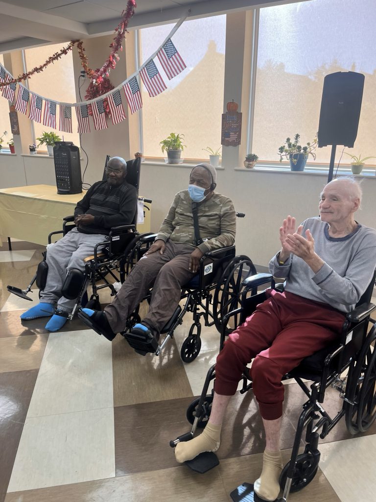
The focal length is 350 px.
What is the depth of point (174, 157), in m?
4.156
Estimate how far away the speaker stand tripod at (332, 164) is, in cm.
286.1
